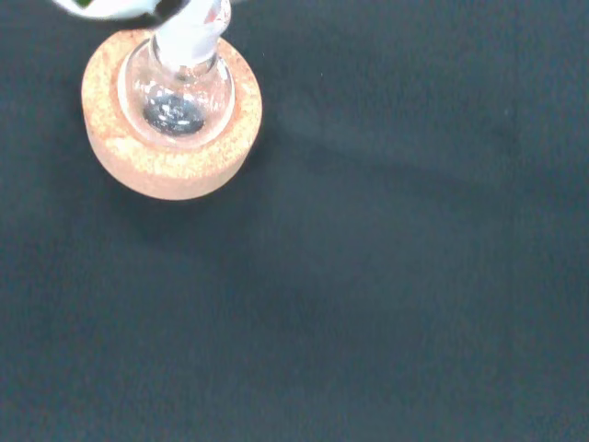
How far from point (366,229) is the small round-bottom flask at (176,92)? Report lengths in centimeters.
Roughly 12.1 centimeters in a straight line.
Which is nearer in depth, point (366,229) or point (100,343)?
It's point (100,343).
Can you measure point (100,343) to point (510,329)? Report lengths in centimeters.
Just about 20.9 centimeters.
Need depth of the small round-bottom flask at (176,92) from the camera. Report lengths in centimeters.
About 23.4 centimeters.
Can you tell how far point (510,329) is from the camera? Report lengths in centimeters.
Depth: 30.5 centimeters.
